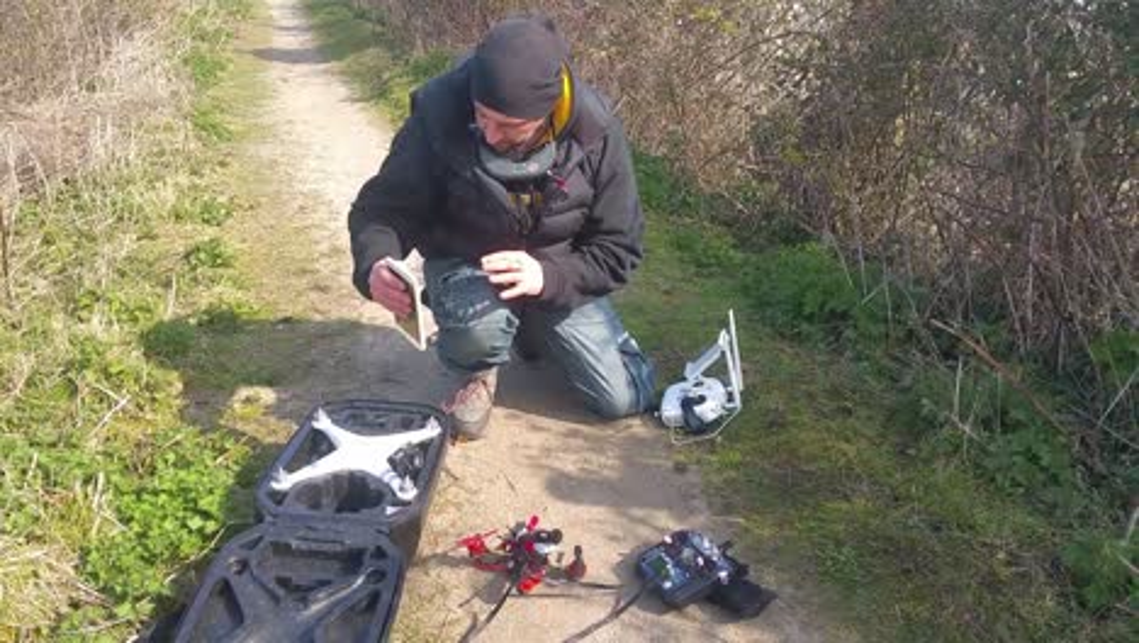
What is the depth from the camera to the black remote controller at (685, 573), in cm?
282.6
